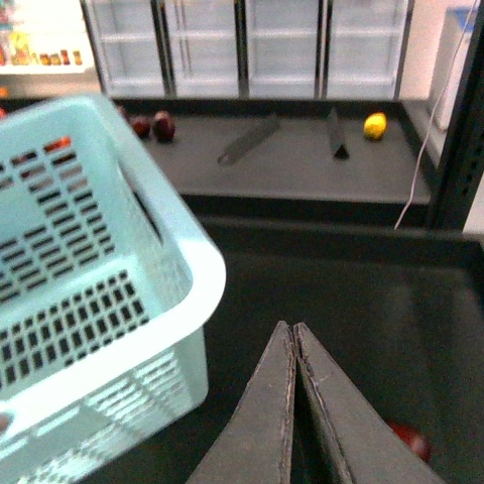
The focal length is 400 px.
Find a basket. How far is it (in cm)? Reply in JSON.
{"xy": [78, 296], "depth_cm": 44.9}
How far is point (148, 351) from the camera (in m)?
0.192
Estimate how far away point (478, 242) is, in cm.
72.4
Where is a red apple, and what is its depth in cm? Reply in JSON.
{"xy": [420, 441], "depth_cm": 46.8}
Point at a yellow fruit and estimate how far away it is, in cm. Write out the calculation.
Location: (375, 123)
Edge pixels: (375, 113), (375, 140)
Apparent span = 140 − 113 = 27 px
Physical span ≈ 8.4 cm
Depth = focal length × physical span ÷ apparent span = 400 × 8.4 ÷ 27 = 124.4 cm
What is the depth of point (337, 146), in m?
1.175
